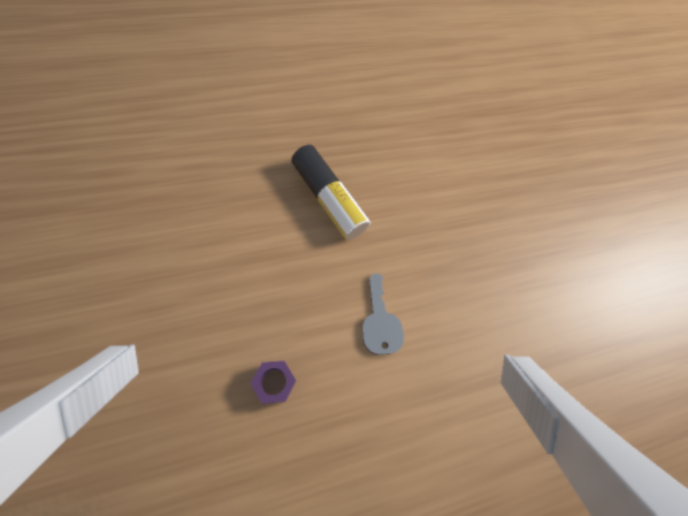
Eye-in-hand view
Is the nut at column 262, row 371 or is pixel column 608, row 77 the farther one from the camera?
I think pixel column 608, row 77.

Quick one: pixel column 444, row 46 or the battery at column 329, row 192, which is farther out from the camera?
pixel column 444, row 46

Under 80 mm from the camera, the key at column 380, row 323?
no

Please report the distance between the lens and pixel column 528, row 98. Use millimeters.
Somewhere near 294 mm.

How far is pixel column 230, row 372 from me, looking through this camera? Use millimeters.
About 184 mm from the camera.

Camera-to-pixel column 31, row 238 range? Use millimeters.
That's 200 mm.

